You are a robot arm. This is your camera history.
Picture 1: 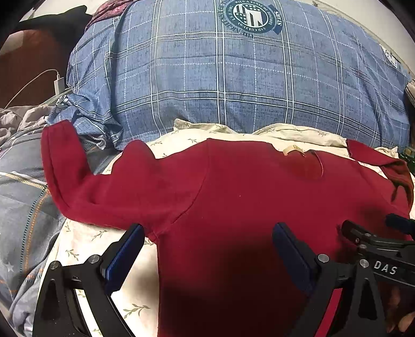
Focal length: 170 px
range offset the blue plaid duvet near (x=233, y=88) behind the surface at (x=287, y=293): 22 centimeters
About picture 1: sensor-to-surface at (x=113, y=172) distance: 19 centimeters
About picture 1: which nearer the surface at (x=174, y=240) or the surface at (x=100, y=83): the surface at (x=174, y=240)
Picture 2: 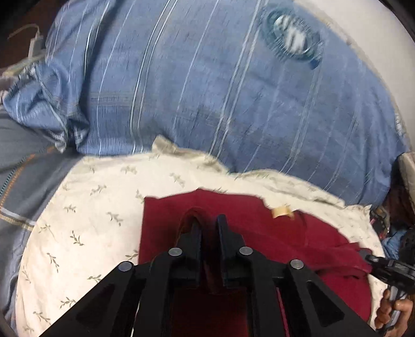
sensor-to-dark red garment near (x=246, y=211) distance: 23 centimeters
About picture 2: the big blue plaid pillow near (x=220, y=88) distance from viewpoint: 24 centimeters
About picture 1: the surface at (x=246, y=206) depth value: 17 centimeters
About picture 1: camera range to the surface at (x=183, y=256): 13 centimeters
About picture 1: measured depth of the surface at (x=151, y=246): 15 centimeters
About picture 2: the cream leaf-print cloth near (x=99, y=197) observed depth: 17 centimeters
